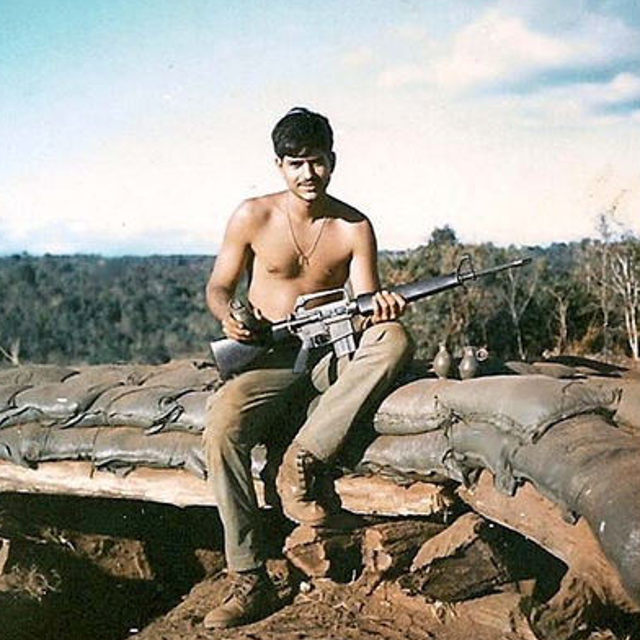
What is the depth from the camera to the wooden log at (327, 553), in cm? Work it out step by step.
Edge pixels: (283, 553), (360, 553)
Real size across the view ≈ 36.8 cm
Size in the image = 360 − 283 = 77 px
Focal length ≈ 900 px
Distance from the camera = focal length × real size / size in the image = 900 × 36.8 / 77 = 430.1 cm
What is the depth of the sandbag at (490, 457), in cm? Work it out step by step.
Edge pixels: (450, 426), (512, 494)
Real size across the view ≈ 36.7 cm
Size in the image = √((512 − 450)² + (494 − 426)²) = 92 px
Distance from the camera = focal length × real size / size in the image = 900 × 36.7 / 92 = 359.0 cm
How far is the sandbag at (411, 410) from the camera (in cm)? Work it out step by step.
Edge pixels: (373, 421), (450, 411)
Real size across the view ≈ 34.6 cm
Size in the image = √((450 − 373)² + (421 − 411)²) = 78 px
Distance from the camera = focal length × real size / size in the image = 900 × 34.6 / 78 = 399.2 cm
